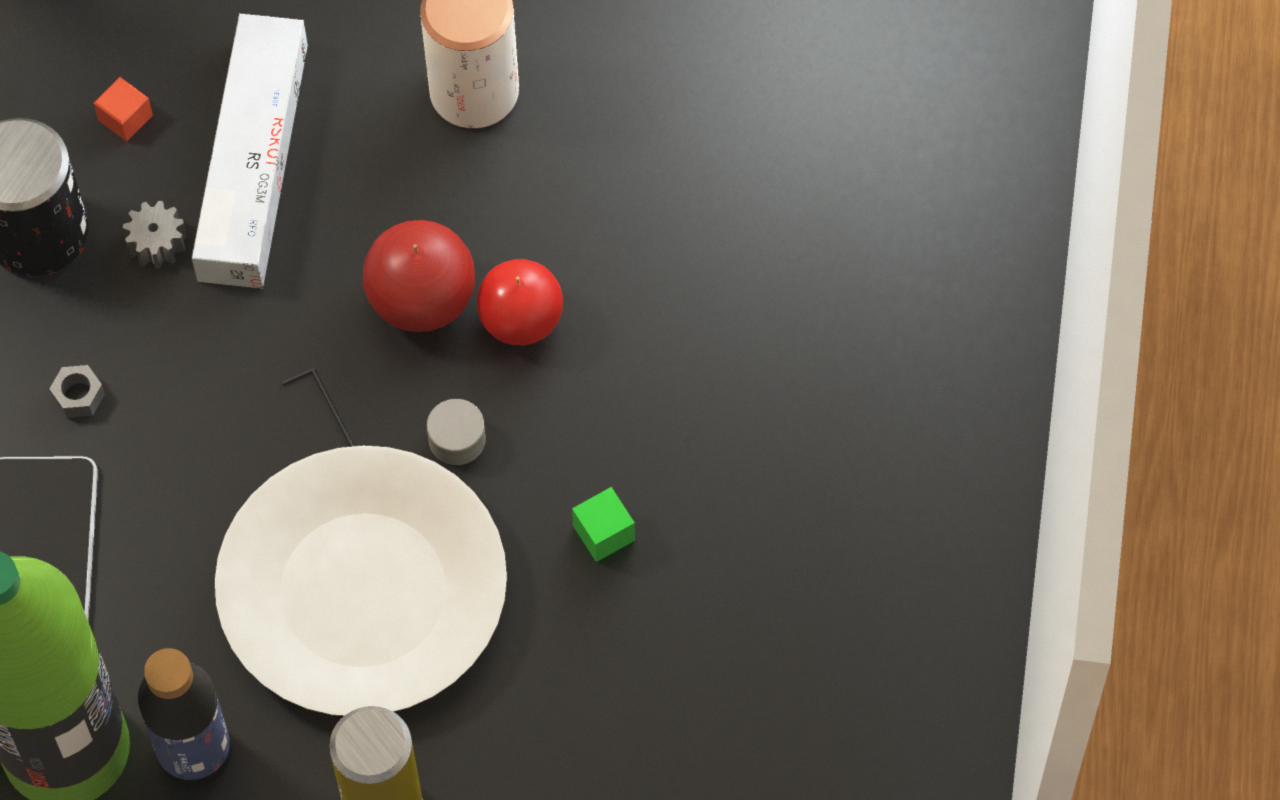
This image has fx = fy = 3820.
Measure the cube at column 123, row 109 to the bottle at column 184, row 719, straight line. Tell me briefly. roughly 0.5 meters
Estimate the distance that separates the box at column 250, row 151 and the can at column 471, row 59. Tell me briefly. It's about 0.2 meters.
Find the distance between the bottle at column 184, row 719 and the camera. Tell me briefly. Close to 2.5 meters.
